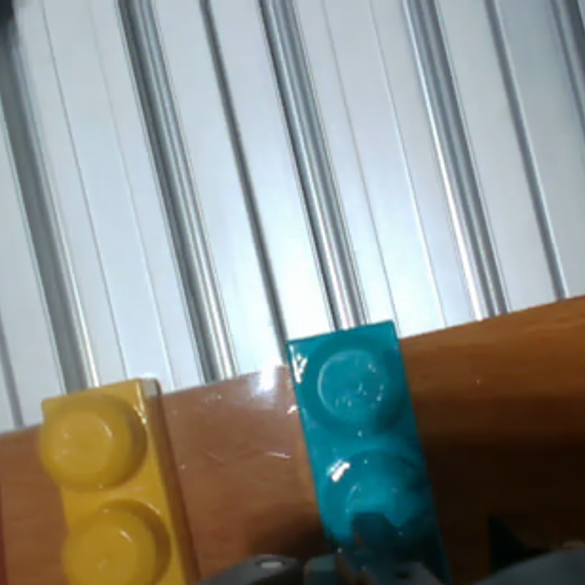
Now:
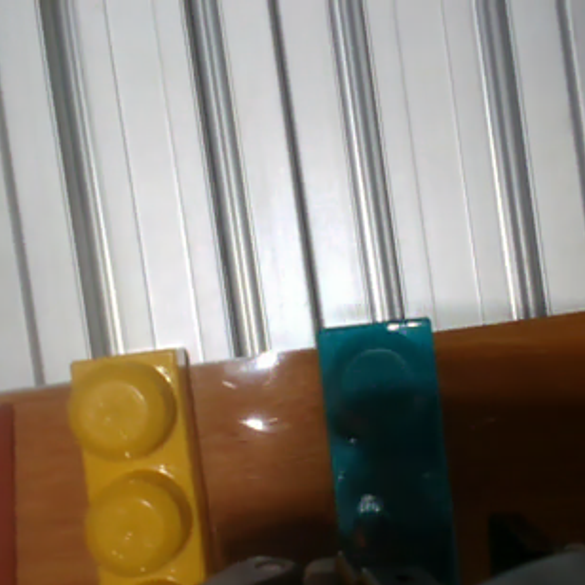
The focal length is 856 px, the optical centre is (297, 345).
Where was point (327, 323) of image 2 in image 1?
[293, 338]
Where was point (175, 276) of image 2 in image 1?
[141, 309]
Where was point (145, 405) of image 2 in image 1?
[111, 435]
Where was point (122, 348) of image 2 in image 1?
[97, 383]
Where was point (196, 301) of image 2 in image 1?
[163, 331]
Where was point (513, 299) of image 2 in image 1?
[473, 300]
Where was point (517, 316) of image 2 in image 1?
[479, 316]
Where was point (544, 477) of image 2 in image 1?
[522, 473]
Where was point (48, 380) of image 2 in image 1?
[27, 421]
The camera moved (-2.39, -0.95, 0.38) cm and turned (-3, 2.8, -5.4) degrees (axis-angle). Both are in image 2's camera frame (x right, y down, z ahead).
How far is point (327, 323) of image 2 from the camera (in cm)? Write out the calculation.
Match in image 1: (293, 338)
Lens distortion: small
Corrected for the turn = (293, 338) rotated by (3, -2.8, 5.4) degrees = (254, 291)
Shift in x = 254 − 327 = -73 px
Pixels from centre = 254 − 297 = -43 px
Depth = (focal length × move right − pixels from centre × move ahead) ÷ shift = (856 × (-2.39) − (-43) × 0.38) ÷ (-73) = (-2045.84 − (-16.34)) ÷ (-73) = -2029.5 ÷ (-73) = 27.8 cm
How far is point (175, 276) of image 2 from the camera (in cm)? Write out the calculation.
Match in image 1: (141, 309)
Lens distortion: small
Corrected for the turn = (141, 309) rotated by (3, -2.8, 5.4) degrees = (103, 247)
Shift in x = 103 − 175 = -72 px
Pixels from centre = 103 − 297 = -194 px
Depth = (focal length × move right − pixels from centre × move ahead) ÷ shift = (856 × (-2.39) − (-194) × 0.38) ÷ (-72) = (-2045.84 − (-73.72)) ÷ (-72) = -1972.12 ÷ (-72) = 27.4 cm
